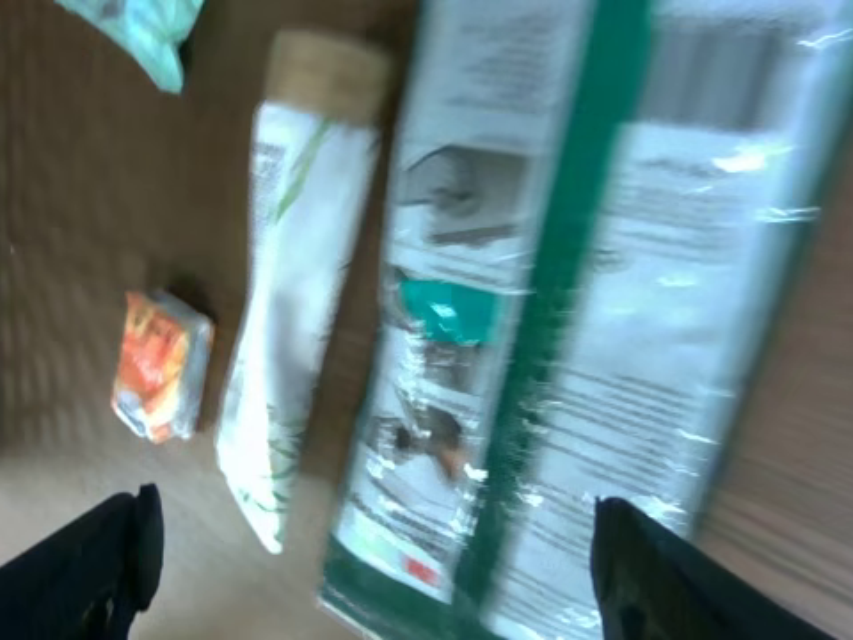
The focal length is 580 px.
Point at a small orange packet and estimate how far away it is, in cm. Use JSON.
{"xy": [166, 338], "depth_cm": 29.4}
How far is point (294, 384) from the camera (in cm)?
24.6
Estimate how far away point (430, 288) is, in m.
0.21
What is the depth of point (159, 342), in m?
0.30
